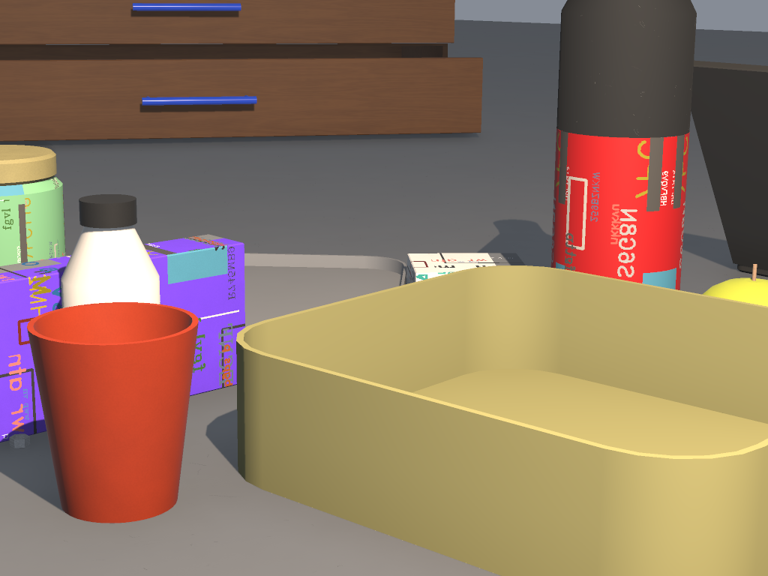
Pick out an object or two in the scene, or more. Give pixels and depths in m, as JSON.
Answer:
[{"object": "nut", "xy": [19, 441], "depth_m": 0.780}]

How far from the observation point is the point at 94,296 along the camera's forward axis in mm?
735

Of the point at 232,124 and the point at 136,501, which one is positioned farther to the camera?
the point at 232,124

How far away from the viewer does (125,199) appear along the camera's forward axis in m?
0.746

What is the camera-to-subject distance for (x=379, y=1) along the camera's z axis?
217.9 cm

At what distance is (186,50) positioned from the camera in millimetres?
2482

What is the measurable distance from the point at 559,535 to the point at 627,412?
255mm

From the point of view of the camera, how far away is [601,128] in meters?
0.909

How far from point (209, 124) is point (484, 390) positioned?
120.2 centimetres

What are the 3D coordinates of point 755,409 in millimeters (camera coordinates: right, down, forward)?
(218, 72, 831)

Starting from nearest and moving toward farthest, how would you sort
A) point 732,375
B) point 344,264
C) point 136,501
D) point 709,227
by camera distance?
point 136,501
point 732,375
point 344,264
point 709,227

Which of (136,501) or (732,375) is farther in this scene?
(732,375)

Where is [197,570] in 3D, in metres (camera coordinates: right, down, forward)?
(-0.083, 0.126, 0.630)

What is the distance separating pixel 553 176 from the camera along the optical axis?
1.758m

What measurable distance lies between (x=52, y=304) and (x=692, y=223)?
837 mm

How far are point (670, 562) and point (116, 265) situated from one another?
326mm

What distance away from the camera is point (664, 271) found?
3.067 ft

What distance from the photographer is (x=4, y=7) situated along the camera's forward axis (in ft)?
6.747
